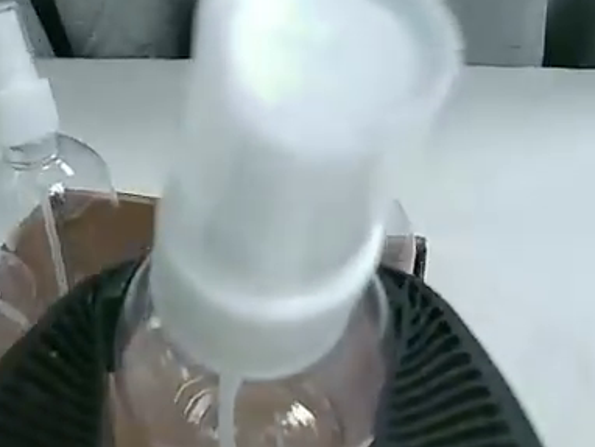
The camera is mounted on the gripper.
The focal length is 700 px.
true distance pixel x=58, y=10 to pixel x=231, y=439	40 cm
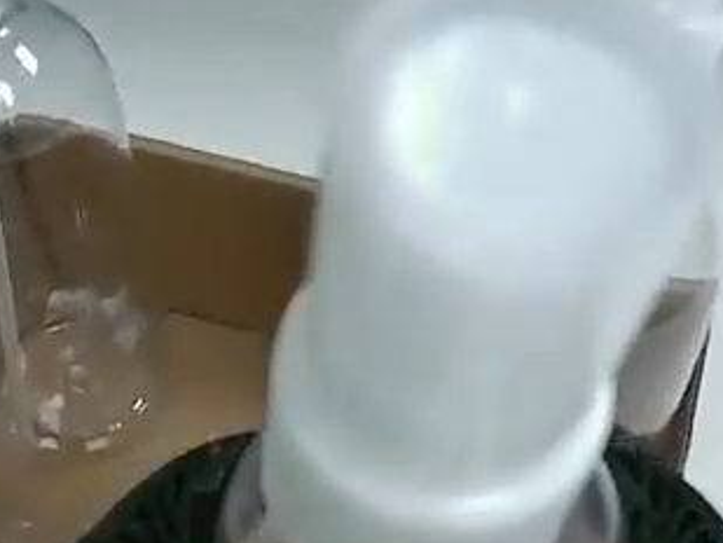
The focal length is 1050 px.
true distance pixel x=57, y=129 to pixel x=207, y=52	19 cm
